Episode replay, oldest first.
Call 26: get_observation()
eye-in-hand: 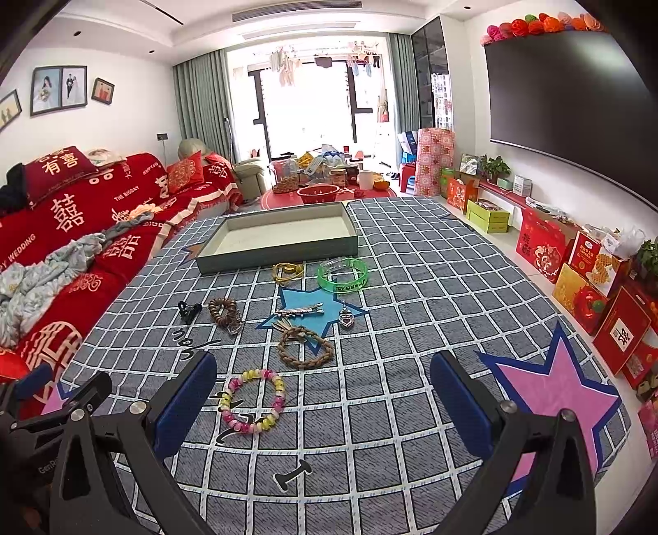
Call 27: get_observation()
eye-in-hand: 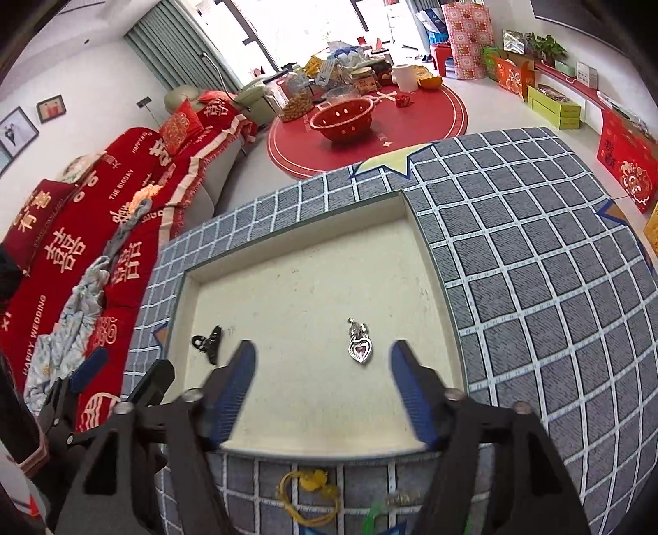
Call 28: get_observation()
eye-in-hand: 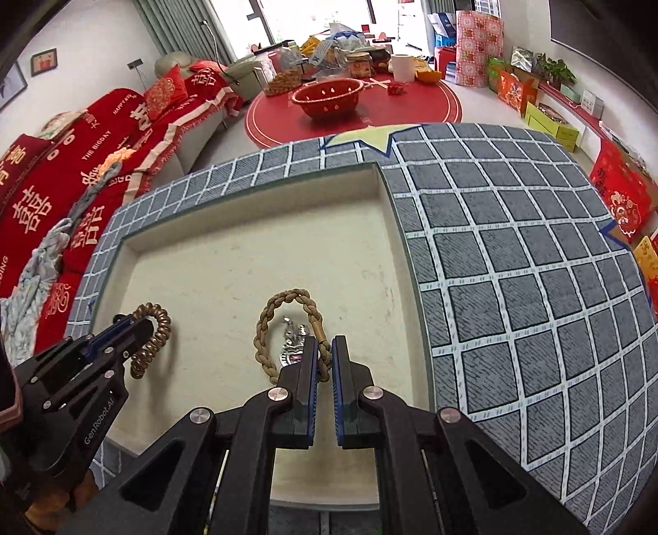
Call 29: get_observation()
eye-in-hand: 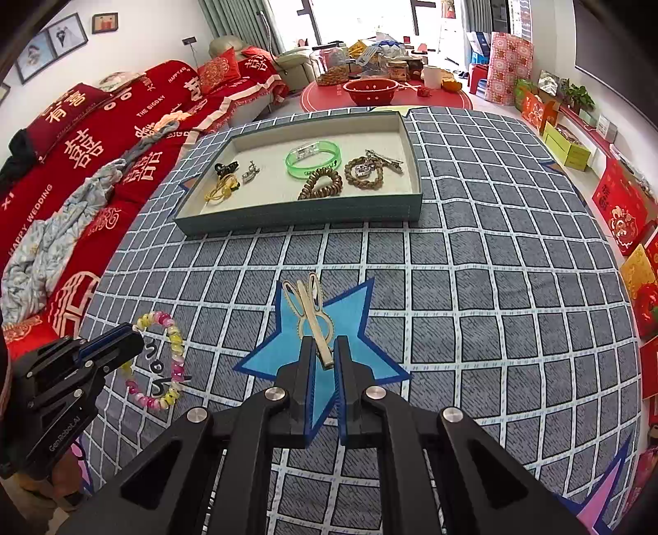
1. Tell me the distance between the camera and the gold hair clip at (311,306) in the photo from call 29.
14.1 centimeters
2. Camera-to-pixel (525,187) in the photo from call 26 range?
151.0 centimeters
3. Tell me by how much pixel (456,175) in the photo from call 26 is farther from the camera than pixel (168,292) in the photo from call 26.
185.3 centimeters
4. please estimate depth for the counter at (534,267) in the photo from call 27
16.0 centimeters
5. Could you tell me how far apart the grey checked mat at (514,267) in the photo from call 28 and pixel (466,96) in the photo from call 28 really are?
207.3 centimeters
